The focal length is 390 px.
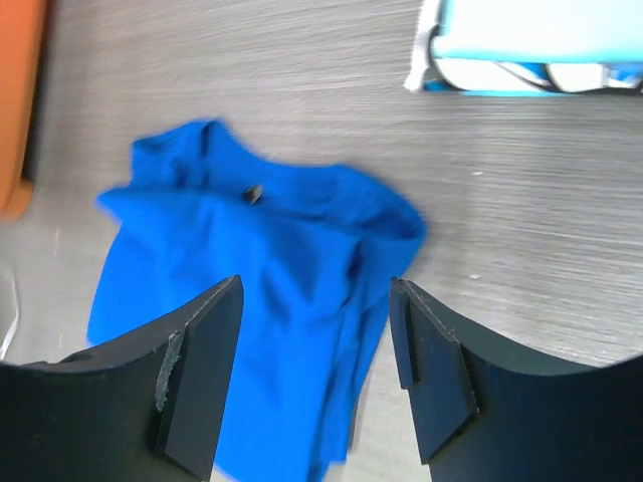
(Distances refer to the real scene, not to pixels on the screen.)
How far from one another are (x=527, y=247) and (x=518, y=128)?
0.071m

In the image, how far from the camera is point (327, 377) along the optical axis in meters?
0.252

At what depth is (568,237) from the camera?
8.64 inches

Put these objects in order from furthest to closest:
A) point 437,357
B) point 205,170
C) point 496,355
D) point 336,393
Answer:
point 205,170, point 336,393, point 437,357, point 496,355

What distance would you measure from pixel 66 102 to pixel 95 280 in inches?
7.86

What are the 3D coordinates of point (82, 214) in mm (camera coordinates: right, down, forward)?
(-255, -28, 413)

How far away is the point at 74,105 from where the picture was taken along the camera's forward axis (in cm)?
42.1

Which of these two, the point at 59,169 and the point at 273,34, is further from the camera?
the point at 59,169

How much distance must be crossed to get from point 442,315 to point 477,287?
0.500ft

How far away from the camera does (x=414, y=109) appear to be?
25.9 cm

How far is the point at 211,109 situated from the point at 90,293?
9.19 inches

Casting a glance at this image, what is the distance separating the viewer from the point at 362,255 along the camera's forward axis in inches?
9.46

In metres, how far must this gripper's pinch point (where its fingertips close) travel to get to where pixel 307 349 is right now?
0.120

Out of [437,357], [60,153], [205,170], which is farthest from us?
[60,153]

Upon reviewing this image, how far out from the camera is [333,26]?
28.5cm

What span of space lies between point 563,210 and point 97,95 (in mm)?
433

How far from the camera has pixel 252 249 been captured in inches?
10.18

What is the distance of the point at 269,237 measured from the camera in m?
0.257

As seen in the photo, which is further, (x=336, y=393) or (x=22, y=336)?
(x=22, y=336)

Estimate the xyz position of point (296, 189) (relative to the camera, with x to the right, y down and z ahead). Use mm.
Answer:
(-19, -38, 293)

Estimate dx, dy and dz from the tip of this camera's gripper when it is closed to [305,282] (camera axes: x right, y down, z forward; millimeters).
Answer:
(-8, 8, 93)

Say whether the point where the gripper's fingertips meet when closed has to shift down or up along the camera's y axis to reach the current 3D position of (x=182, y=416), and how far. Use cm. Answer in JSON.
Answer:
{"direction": "down", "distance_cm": 2.2}

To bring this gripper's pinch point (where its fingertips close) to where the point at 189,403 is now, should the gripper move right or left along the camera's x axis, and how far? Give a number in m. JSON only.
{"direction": "left", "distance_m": 0.029}

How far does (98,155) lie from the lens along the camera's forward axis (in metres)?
0.402

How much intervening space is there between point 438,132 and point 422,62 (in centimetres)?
4.4

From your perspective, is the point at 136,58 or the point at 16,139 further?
the point at 16,139

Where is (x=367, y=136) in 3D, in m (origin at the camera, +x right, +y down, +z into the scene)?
(0.031, -0.073, 0.273)
